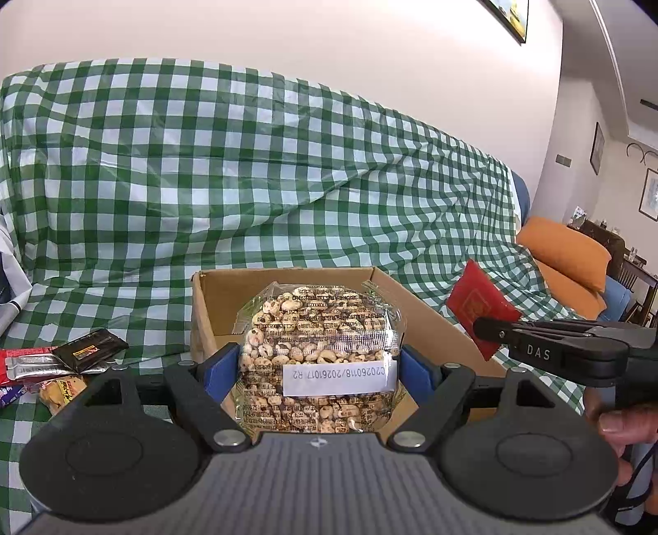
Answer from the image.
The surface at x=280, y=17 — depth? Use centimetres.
55.9
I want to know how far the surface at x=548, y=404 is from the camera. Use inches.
2.5
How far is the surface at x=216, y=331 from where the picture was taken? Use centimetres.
39.7
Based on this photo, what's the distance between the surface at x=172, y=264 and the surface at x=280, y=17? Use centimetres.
65.2
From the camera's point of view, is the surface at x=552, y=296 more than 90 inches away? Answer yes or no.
No.
